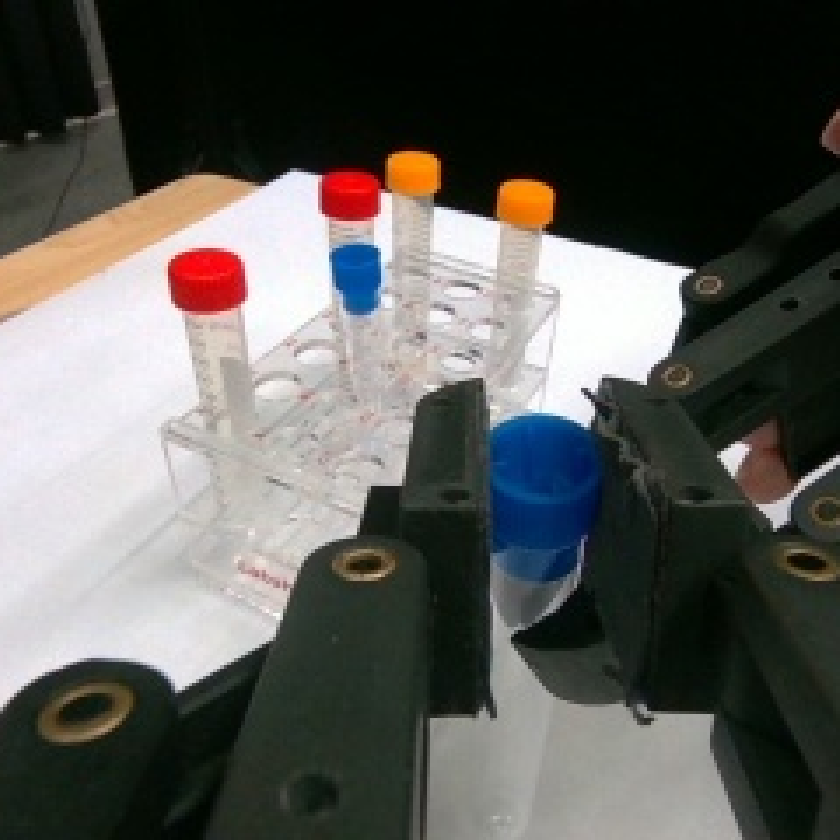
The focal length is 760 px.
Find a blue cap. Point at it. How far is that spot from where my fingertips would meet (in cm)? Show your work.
Where the fingertips would meet: pixel (533, 471), depth: about 11.4 cm
Blue cap: pixel (544, 449), depth: about 10.3 cm
Ahead = object depth - fingertip depth = 10.3 - 11.4 = -1.1 cm
Right of the fingertips: about 0.1 cm
Down from the fingertips: about -0.4 cm
Straight-line distance = sqrt(ahead^2 + right^2 + down^2) = sqrt((-1.1)^2 + 0.1^2 + (-0.4)^2) = 1.2 cm
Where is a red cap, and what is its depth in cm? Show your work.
Location: (208, 278)
Opposite edges: (169, 280), (243, 280)
Span in pixels = 243 - 169 = 74 px
True span: about 1.9 cm
Distance from the camera = focal length * true span / span in pixels = 760 * 1.9 / 74 = 19.5 cm
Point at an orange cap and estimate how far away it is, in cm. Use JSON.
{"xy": [526, 201], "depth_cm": 28.4}
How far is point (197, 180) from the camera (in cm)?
62.0
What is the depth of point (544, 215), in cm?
28.7
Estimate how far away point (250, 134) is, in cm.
142.8
